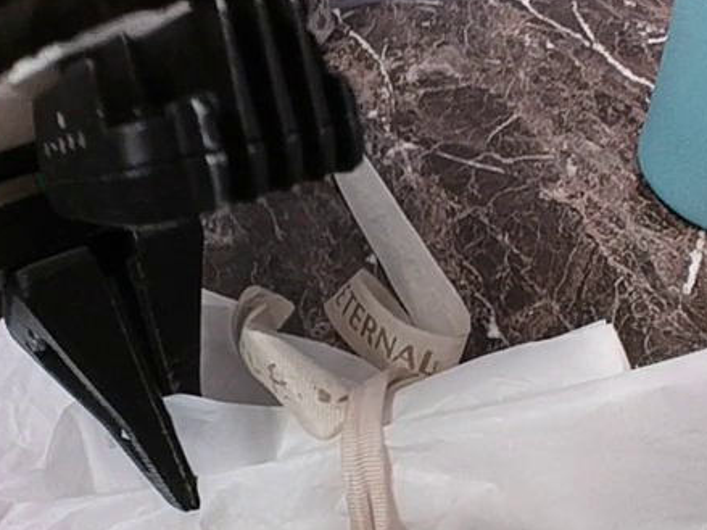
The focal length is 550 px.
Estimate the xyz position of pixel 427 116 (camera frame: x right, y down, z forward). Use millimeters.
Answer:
(48, -96, 347)

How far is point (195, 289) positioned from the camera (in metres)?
0.136

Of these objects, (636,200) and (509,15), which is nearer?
(636,200)

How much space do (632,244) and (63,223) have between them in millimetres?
255

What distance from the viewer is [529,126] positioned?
32.8cm

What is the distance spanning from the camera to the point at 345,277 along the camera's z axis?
10.61 inches

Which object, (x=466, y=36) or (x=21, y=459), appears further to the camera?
(x=466, y=36)

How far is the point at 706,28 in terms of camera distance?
0.194 m

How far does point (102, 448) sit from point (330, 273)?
14.3 cm

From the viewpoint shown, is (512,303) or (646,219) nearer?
(512,303)

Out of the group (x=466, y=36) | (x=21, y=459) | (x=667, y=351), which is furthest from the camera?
(x=466, y=36)

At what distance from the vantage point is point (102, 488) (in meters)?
0.156

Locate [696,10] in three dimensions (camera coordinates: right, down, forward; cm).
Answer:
(15.2, -11.4, 19.5)

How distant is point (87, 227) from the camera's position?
11.8 cm

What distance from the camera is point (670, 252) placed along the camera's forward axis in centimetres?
25.3

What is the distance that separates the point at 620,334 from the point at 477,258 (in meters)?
0.079

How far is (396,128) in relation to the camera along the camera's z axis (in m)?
0.342

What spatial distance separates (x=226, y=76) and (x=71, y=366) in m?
0.092

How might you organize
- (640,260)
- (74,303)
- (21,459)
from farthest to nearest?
(640,260), (21,459), (74,303)

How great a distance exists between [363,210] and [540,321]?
11.0 centimetres

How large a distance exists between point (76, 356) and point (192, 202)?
0.080 m

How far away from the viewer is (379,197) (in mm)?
298

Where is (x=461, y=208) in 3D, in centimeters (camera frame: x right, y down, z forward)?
(5.7, -3.0, 28.9)
